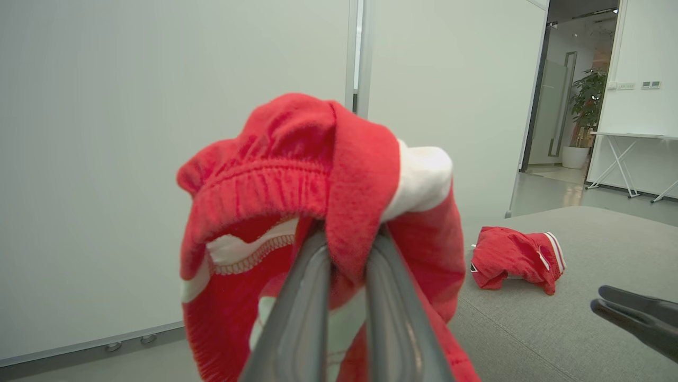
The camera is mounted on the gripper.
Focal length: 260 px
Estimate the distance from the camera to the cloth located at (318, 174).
81 mm
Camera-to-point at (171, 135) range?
613 mm
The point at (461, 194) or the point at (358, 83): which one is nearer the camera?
the point at (358, 83)
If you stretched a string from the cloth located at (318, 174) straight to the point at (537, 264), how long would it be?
556 mm
